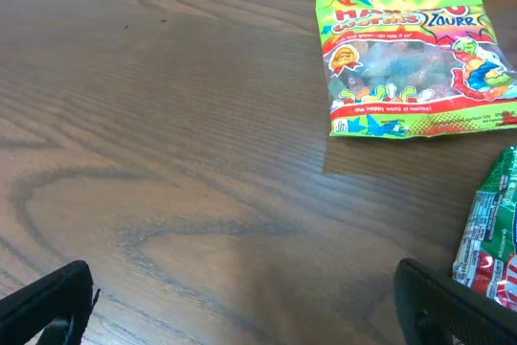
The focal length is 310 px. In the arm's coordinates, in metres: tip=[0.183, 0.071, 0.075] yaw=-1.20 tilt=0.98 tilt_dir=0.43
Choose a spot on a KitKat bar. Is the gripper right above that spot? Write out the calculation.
KitKat bar: at (500, 264)
Where the gripper would land: (253, 319)
Offset right in the picture ≈ 0.126 m
Offset up in the picture ≈ 0.022 m
Picture right, in the arm's axes = (cos(yaw), sin(yaw)) = (cos(-1.20), sin(-1.20)) = (0.362, -0.932)
Picture up, in the arm's axes = (-sin(yaw), cos(yaw)) = (0.932, 0.362)
Move = offset right × picture right + offset up × picture up = 0.126 × (0.362, -0.932) + 0.022 × (0.932, 0.362) = (0.066, -0.109) m
New position = tip + move = (0.183, 0.071) + (0.066, -0.109) = (0.249, -0.038) m
Length of the move = √(0.066² + (-0.109)²) = 0.127 m
Lined up (within 0.02 m)? 0.127 ≥ 0.02, so no
